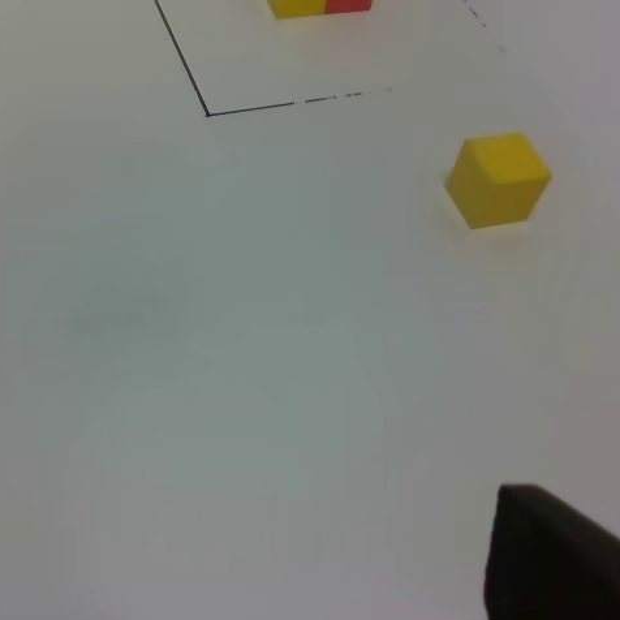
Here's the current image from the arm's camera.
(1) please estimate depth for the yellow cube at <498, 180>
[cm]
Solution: The distance between the lens and the yellow cube at <498, 180> is 41.6 centimetres.
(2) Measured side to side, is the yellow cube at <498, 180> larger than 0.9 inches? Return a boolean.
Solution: True
